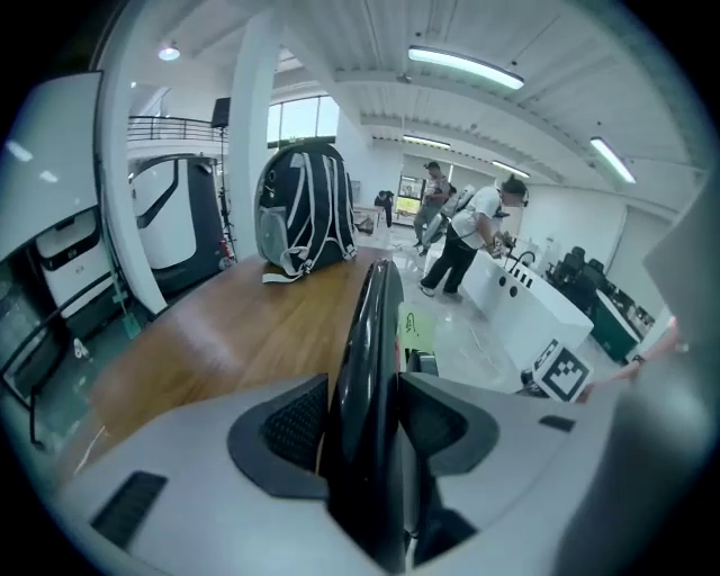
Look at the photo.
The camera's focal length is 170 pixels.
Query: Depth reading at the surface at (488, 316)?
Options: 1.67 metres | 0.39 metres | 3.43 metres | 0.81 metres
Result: 1.67 metres
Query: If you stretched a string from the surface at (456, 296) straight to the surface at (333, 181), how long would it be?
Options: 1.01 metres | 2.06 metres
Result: 2.06 metres
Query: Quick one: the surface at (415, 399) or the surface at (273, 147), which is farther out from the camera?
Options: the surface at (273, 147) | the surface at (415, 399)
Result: the surface at (273, 147)
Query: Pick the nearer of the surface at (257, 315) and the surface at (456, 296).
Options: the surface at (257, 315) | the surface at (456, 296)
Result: the surface at (257, 315)
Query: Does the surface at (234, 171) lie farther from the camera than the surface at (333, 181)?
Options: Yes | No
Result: Yes
